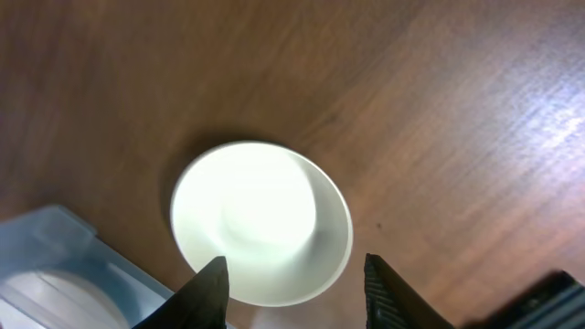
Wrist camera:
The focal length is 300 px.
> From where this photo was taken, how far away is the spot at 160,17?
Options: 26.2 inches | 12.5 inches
12.5 inches
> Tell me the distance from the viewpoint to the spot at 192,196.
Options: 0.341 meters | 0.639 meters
0.341 meters
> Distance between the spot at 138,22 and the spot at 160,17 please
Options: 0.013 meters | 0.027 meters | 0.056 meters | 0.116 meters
0.027 meters
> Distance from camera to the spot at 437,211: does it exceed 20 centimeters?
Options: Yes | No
Yes
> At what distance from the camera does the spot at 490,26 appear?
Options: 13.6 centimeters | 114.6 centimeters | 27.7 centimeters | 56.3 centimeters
27.7 centimeters
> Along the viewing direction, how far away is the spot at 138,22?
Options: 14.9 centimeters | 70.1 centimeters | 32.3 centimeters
32.3 centimeters
